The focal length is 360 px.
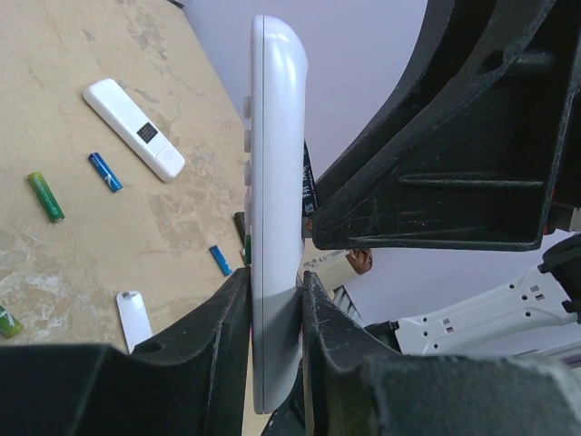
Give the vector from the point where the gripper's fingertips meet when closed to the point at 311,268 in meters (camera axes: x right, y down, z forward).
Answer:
(0.036, 0.060, 0.483)

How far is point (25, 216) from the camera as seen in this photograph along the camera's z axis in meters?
0.28

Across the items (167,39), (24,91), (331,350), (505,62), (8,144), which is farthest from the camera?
(167,39)

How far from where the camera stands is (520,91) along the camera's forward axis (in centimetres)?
12.0

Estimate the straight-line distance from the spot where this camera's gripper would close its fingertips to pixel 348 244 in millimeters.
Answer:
38

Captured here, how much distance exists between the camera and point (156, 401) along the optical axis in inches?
1.88

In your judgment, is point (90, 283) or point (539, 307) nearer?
point (90, 283)

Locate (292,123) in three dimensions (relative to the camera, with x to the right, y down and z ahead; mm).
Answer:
(-1, -30, 110)

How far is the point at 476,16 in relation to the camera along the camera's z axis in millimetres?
129

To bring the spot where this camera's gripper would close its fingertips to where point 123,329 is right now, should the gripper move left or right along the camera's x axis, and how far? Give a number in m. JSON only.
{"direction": "left", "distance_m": 0.142}

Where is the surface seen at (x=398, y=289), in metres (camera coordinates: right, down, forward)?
(0.225, 0.151, 0.783)

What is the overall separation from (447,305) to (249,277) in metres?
0.73

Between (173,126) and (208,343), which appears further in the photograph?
(173,126)

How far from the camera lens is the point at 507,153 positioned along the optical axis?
0.418 ft

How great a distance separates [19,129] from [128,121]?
11.8 centimetres

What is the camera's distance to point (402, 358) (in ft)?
0.11

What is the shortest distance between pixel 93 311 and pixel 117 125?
8.47 inches

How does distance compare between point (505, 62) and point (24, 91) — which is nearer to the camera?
point (505, 62)

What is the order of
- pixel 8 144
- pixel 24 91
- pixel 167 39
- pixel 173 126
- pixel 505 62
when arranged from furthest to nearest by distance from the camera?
pixel 167 39, pixel 173 126, pixel 24 91, pixel 8 144, pixel 505 62

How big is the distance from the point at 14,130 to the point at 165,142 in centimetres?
17.0

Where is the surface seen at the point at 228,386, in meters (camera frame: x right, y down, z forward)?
(-0.018, 0.043, 0.092)

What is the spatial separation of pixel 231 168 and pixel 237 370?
0.54 meters

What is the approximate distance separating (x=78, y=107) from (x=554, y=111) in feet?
1.38

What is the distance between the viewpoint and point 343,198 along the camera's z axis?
0.402 ft

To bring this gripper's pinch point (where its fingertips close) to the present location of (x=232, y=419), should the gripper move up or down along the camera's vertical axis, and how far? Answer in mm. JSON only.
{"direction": "down", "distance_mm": 31}

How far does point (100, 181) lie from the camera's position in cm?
35.6

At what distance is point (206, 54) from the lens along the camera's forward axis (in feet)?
2.50
